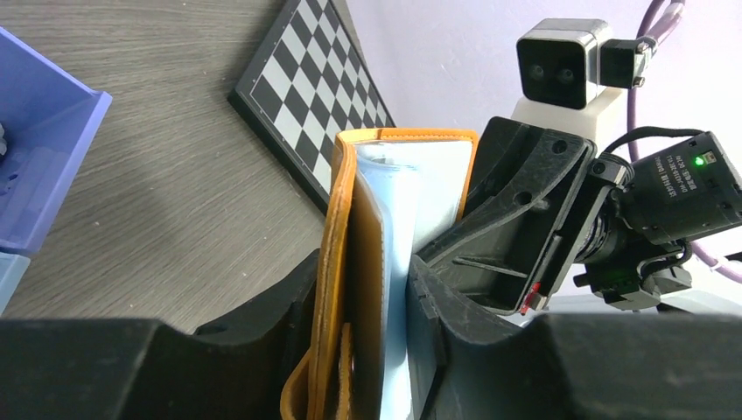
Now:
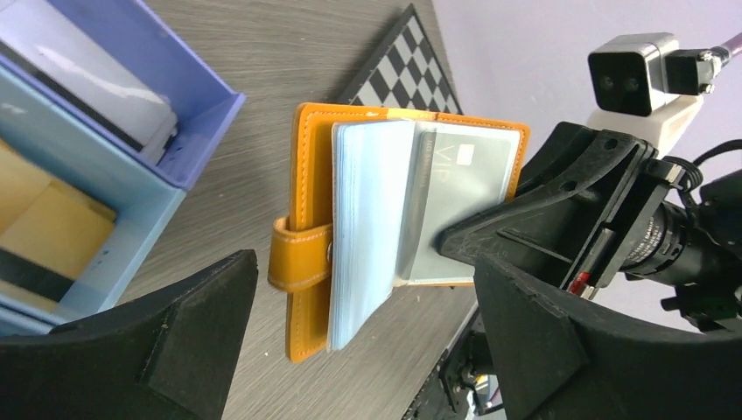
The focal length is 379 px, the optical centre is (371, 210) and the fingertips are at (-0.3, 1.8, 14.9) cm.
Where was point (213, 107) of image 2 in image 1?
[62, 110]
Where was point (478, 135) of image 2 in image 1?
[427, 152]
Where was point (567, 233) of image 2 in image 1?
[517, 244]
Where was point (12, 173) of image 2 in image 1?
out of view
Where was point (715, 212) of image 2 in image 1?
[633, 199]
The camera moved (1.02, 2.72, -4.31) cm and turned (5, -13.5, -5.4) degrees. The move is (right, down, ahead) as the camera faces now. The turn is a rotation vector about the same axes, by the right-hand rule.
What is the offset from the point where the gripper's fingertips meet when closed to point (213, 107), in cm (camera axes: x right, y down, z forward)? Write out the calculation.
In image 1: (62, 110)
Lens distortion: small
With the camera's turn undone = (62, 110) rotated by (-5, 13.5, 5.4) degrees = (200, 136)
Shift in y = 136 - 107 = 29 px
Pixels from centre = 136 - 210 = -74 px
Depth = (focal length * move down - pixels from centre * move ahead) / shift = (379 * 2.72 - (-74) * (-4.31)) / 29 = (1030.88 - 318.94) / 29 = 711.94 / 29 = 24.5 cm
Right of the camera: about -10.3 cm
Down from the camera: about -6.8 cm
From the fingertips = (right, down, depth) - fingertips = (-10.3, -6.8, 24.5) - (-0.3, 1.8, 14.9) = (-10.0, -8.6, 9.6) cm
Between the fingers? no
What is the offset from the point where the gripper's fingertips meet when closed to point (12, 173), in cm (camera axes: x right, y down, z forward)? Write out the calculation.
In image 1: out of view, so can't triangulate
Estimated depth: about 17.8 cm
Right of the camera: about -17.1 cm
Down from the camera: about -1.8 cm
From the fingertips = (right, down, depth) - fingertips = (-17.1, -1.8, 17.8) - (-0.3, 1.8, 14.9) = (-16.8, -3.6, 2.9) cm
Between the fingers? no
